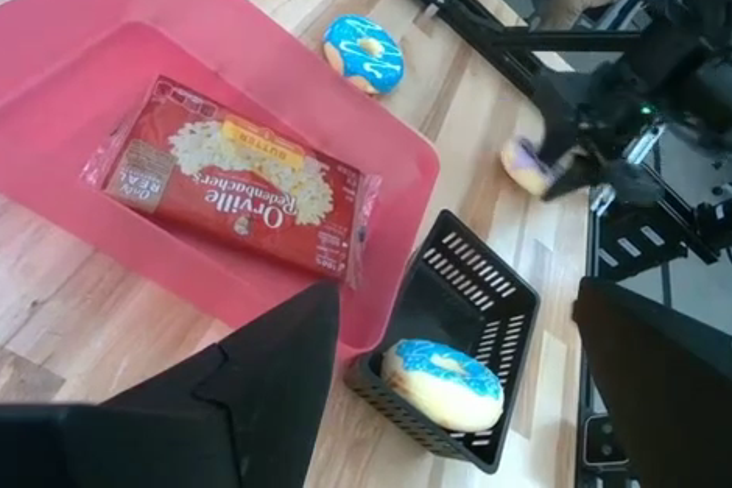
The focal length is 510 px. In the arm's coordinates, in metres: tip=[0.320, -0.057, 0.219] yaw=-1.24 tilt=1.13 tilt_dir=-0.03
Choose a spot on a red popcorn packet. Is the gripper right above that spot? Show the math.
Red popcorn packet: at (200, 167)
Where the gripper would land: (173, 471)
Offset right in the image: about -0.039 m, ignoring height (the point only appears right of the landing spot because of the viewpoint)
Offset up in the image: about 0.169 m
Image right, in the arm's axes = (cos(yaw), sin(yaw)) = (cos(-1.24), sin(-1.24)) = (0.325, -0.946)
Image up, in the arm's axes = (-sin(yaw), cos(yaw)) = (0.946, 0.325)
Move = offset right * image right + offset up * image up = -0.039 * (0.325, -0.946) + 0.169 * (0.946, 0.325) = (0.147, 0.092) m
New position = tip + move = (0.320, -0.057) + (0.147, 0.092) = (0.467, 0.035) m
Distance to move = sqrt(0.147^2 + 0.092^2) = 0.173 m
Lined up (within 0.02 m)? 0.173 >= 0.02, so no
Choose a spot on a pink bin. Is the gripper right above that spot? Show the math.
Pink bin: at (33, 75)
Where the gripper would land: (173, 471)
Offset right in the image: about -0.142 m
Offset up in the image: about 0.194 m
Image right, in the arm's axes = (cos(yaw), sin(yaw)) = (cos(-1.24), sin(-1.24)) = (0.325, -0.946)
Image up, in the arm's axes = (-sin(yaw), cos(yaw)) = (0.946, 0.325)
Move = offset right * image right + offset up * image up = -0.142 * (0.325, -0.946) + 0.194 * (0.946, 0.325) = (0.137, 0.197) m
New position = tip + move = (0.320, -0.057) + (0.137, 0.197) = (0.457, 0.140) m
Distance to move = sqrt(0.137^2 + 0.197^2) = 0.240 m
Lined up (within 0.02 m)? 0.240 >= 0.02, so no
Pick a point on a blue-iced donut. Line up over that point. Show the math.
Blue-iced donut: at (362, 52)
Where the gripper would land: (173, 471)
Offset right in the image: about 0.057 m
Offset up in the image: about 0.353 m
Image right, in the arm's axes = (cos(yaw), sin(yaw)) = (cos(-1.24), sin(-1.24)) = (0.325, -0.946)
Image up, in the arm's axes = (-sin(yaw), cos(yaw)) = (0.946, 0.325)
Move = offset right * image right + offset up * image up = 0.057 * (0.325, -0.946) + 0.353 * (0.946, 0.325) = (0.352, 0.061) m
New position = tip + move = (0.320, -0.057) + (0.352, 0.061) = (0.672, 0.004) m
Distance to move = sqrt(0.352^2 + 0.061^2) = 0.357 m
Lined up before the move (within 0.02 m)? 0.357 >= 0.02, so no
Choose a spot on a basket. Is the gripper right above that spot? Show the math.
Basket: at (466, 307)
Where the gripper would land: (173, 471)
Offset right in the image: about 0.201 m
Offset up in the image: about 0.150 m
Image right, in the arm's axes = (cos(yaw), sin(yaw)) = (cos(-1.24), sin(-1.24)) = (0.325, -0.946)
Image up, in the arm's axes = (-sin(yaw), cos(yaw)) = (0.946, 0.325)
Move = offset right * image right + offset up * image up = 0.201 * (0.325, -0.946) + 0.150 * (0.946, 0.325) = (0.207, -0.141) m
New position = tip + move = (0.320, -0.057) + (0.207, -0.141) = (0.527, -0.198) m
Distance to move = sqrt(0.207^2 + (-0.141)^2) = 0.250 m
Lined up (within 0.02 m)? 0.250 >= 0.02, so no
